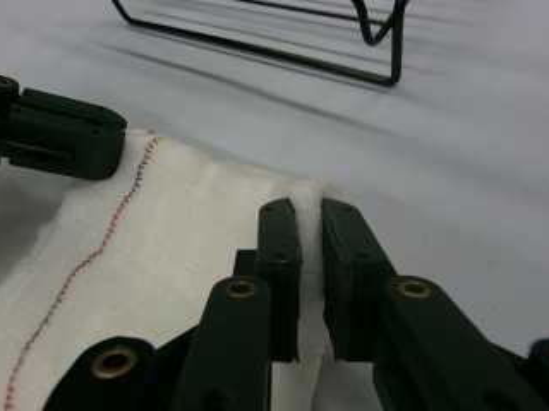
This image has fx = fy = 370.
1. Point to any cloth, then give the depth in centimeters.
x=168, y=249, 11.9cm
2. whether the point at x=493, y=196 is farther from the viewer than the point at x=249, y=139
no
